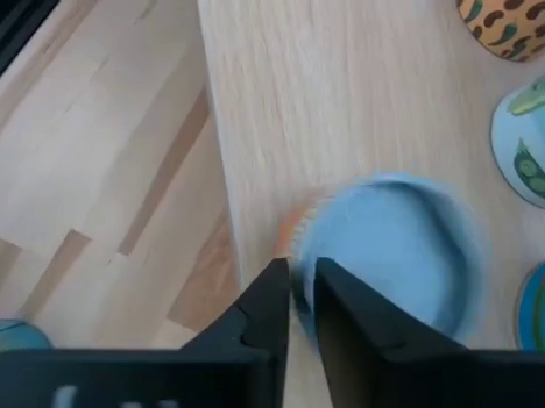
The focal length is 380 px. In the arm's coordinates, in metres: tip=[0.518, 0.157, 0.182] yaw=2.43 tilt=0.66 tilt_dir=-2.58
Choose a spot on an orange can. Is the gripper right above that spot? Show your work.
Orange can: at (295, 237)
Where the gripper would land: (229, 298)
Gap right in the image: about -0.001 m
Gap up in the image: about 0.011 m
Image right, in the arm's axes = (cos(yaw), sin(yaw)) = (cos(2.43), sin(2.43)) = (-0.757, 0.653)
Image up, in the arm's axes = (-sin(yaw), cos(yaw)) = (-0.653, -0.757)
Move = gap right * image right + gap up * image up = -0.001 * (-0.757, 0.653) + 0.011 * (-0.653, -0.757) = (-0.006, -0.009) m
Target = tip + move = (0.518, 0.157) + (-0.006, -0.009) = (0.512, 0.148) m
Distance to move = sqrt((-0.006)^2 + (-0.009)^2) = 0.011 m
Lined up (within 0.02 m)? 0.011 < 0.02, so yes
